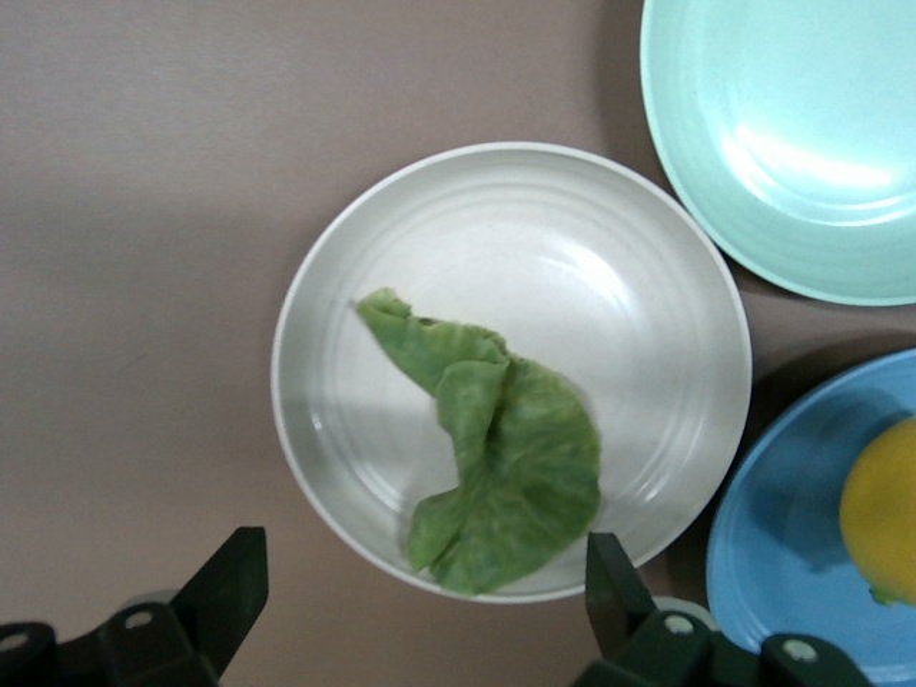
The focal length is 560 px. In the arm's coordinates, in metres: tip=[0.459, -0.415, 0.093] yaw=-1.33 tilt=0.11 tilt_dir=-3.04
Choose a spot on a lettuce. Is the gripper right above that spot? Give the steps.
Lettuce: at (523, 501)
Going straight down, the gripper lands at: (443, 443)
Offset right in the picture ≈ 0.036 m
Offset up in the picture ≈ -0.027 m
Picture right, in the arm's axes = (cos(yaw), sin(yaw)) = (cos(-1.33), sin(-1.33)) = (0.238, -0.971)
Picture up, in the arm's axes = (-sin(yaw), cos(yaw)) = (0.971, 0.238)
Move = offset right * picture right + offset up * picture up = 0.036 * (0.238, -0.971) + (-0.027) * (0.971, 0.238) = (-0.018, -0.041) m
Goal = tip + move = (0.459, -0.415) + (-0.018, -0.041) = (0.441, -0.456) m
Length of the move = sqrt((-0.018)^2 + (-0.041)^2) = 0.045 m
Lined up (within 0.02 m)? 0.045 >= 0.02, so no
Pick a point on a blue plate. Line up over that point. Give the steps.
Blue plate: at (780, 571)
Going straight down, the gripper lands at: (443, 443)
Offset right in the picture ≈ 0.161 m
Offset up in the picture ≈ -0.067 m
Picture right, in the arm's axes = (cos(yaw), sin(yaw)) = (cos(-1.33), sin(-1.33)) = (0.238, -0.971)
Picture up, in the arm's axes = (-sin(yaw), cos(yaw)) = (0.971, 0.238)
Move = offset right * picture right + offset up * picture up = 0.161 * (0.238, -0.971) + (-0.067) * (0.971, 0.238) = (-0.027, -0.172) m
Goal = tip + move = (0.459, -0.415) + (-0.027, -0.172) = (0.432, -0.587) m
Length of the move = sqrt((-0.027)^2 + (-0.172)^2) = 0.174 m
Lined up before moving (within 0.02 m)? 0.174 >= 0.02, so no
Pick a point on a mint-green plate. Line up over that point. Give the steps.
Mint-green plate: at (780, 100)
Going straight down, the gripper lands at: (443, 443)
Offset right in the picture ≈ 0.140 m
Offset up in the picture ≈ 0.145 m
Picture right, in the arm's axes = (cos(yaw), sin(yaw)) = (cos(-1.33), sin(-1.33)) = (0.238, -0.971)
Picture up, in the arm's axes = (-sin(yaw), cos(yaw)) = (0.971, 0.238)
Move = offset right * picture right + offset up * picture up = 0.140 * (0.238, -0.971) + 0.145 * (0.971, 0.238) = (0.174, -0.101) m
Goal = tip + move = (0.459, -0.415) + (0.174, -0.101) = (0.633, -0.516) m
Length of the move = sqrt(0.174^2 + (-0.101)^2) = 0.201 m
Lined up before moving (within 0.02 m)? 0.201 >= 0.02, so no
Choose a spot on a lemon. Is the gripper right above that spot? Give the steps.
Lemon: at (879, 490)
Going straight down, the gripper lands at: (443, 443)
Offset right in the picture ≈ 0.180 m
Offset up in the picture ≈ -0.011 m
Picture right, in the arm's axes = (cos(yaw), sin(yaw)) = (cos(-1.33), sin(-1.33)) = (0.238, -0.971)
Picture up, in the arm's axes = (-sin(yaw), cos(yaw)) = (0.971, 0.238)
Move = offset right * picture right + offset up * picture up = 0.180 * (0.238, -0.971) + (-0.011) * (0.971, 0.238) = (0.032, -0.177) m
Goal = tip + move = (0.459, -0.415) + (0.032, -0.177) = (0.491, -0.592) m
Length of the move = sqrt(0.032^2 + (-0.177)^2) = 0.180 m
Lined up (within 0.02 m)? 0.180 >= 0.02, so no
